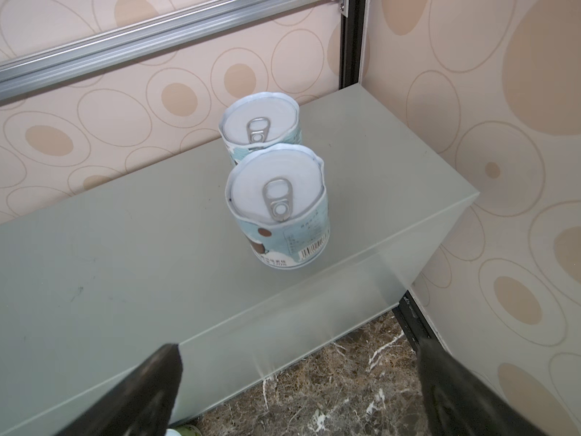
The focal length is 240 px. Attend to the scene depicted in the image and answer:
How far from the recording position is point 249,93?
1.533 ft

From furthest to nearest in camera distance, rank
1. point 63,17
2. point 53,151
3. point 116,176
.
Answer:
point 116,176
point 53,151
point 63,17

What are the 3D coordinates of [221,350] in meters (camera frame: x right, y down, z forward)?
(-0.065, 0.117, 0.235)

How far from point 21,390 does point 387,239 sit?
0.979 feet

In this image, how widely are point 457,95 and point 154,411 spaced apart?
0.370 m

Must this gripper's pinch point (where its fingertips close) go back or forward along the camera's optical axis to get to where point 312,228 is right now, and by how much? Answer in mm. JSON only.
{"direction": "forward", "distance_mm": 79}

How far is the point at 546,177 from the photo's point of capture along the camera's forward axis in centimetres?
22.1

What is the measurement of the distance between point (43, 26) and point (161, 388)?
0.459 meters

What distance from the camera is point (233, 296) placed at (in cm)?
19.9

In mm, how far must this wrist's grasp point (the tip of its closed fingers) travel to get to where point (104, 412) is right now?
58

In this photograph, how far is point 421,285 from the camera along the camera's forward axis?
510mm

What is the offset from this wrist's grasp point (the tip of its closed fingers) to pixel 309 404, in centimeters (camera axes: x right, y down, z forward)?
(3.3, 26.5, 34.6)

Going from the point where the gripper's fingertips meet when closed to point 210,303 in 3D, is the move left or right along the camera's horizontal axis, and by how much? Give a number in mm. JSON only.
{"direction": "left", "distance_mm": 67}

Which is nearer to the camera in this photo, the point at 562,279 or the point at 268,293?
the point at 268,293

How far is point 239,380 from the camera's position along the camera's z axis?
394 mm

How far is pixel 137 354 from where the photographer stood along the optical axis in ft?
0.616

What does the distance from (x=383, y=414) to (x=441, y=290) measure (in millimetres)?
228

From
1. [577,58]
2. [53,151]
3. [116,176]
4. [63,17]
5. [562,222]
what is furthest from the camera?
[116,176]

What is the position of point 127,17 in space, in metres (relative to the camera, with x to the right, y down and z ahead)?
(-0.221, -0.255, 0.337)

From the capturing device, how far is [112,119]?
16.95 inches

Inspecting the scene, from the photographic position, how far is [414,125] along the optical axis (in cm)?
37.1

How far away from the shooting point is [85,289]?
22.4 centimetres

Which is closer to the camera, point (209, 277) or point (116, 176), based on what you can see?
point (209, 277)

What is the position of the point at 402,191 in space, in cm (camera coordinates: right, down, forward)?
(10.7, -2.4, 22.9)

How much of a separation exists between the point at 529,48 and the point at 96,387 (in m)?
0.426

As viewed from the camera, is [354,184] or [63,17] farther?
[63,17]

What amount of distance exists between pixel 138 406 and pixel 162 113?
476 mm
